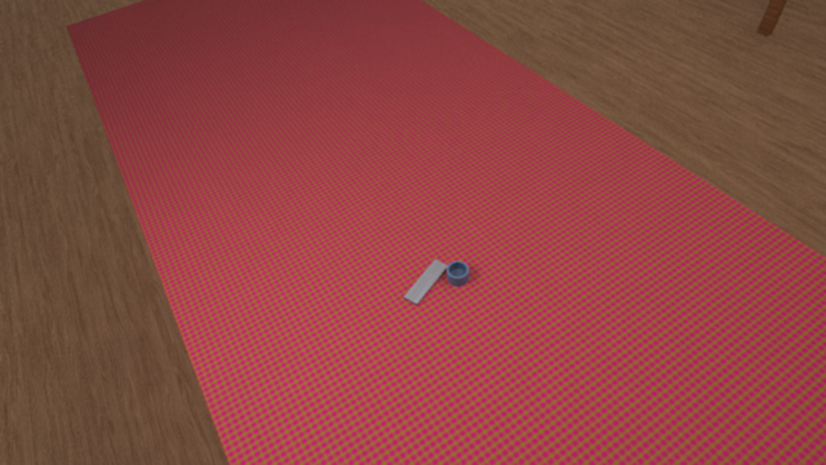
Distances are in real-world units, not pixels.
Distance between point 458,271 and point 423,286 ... 5 centimeters
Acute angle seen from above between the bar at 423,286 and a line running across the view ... 54 degrees
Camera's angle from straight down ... 41 degrees
